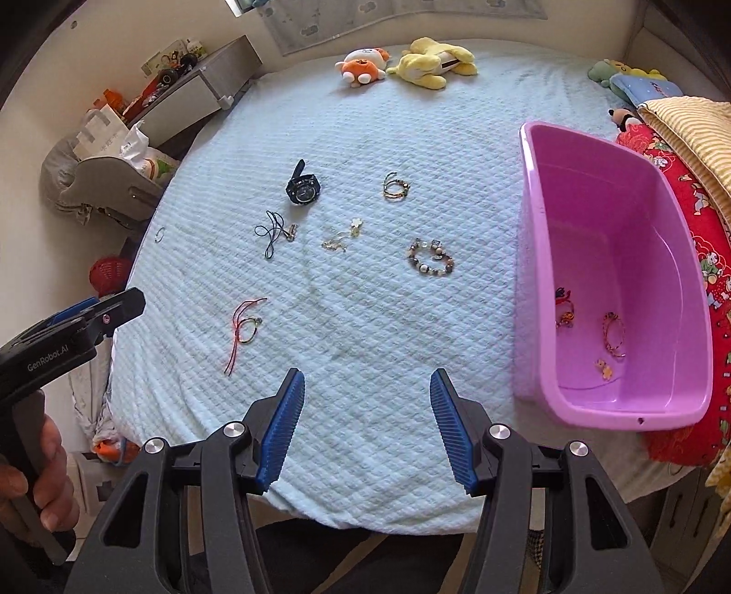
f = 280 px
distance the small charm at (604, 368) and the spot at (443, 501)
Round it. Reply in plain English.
That's roughly 30 cm.

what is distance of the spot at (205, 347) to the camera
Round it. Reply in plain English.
I'd say 47 cm.

